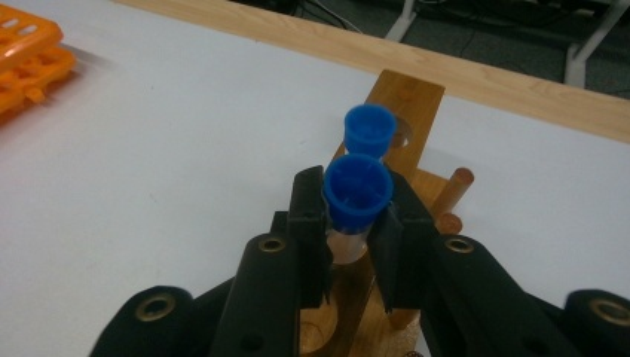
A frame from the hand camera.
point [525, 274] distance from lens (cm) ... 20
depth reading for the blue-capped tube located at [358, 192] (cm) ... 8
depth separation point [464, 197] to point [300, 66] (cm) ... 9
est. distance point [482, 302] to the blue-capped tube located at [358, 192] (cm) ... 4
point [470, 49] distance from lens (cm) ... 145
